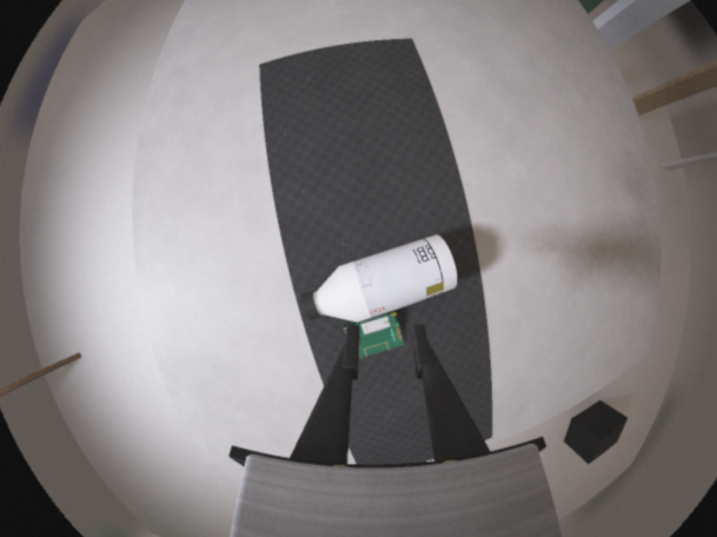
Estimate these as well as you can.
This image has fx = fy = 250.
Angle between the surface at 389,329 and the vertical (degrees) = 75 degrees
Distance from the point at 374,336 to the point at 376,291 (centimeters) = 9 cm
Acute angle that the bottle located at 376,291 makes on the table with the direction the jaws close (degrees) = 18 degrees
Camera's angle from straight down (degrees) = 6 degrees
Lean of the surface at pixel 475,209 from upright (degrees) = 89 degrees
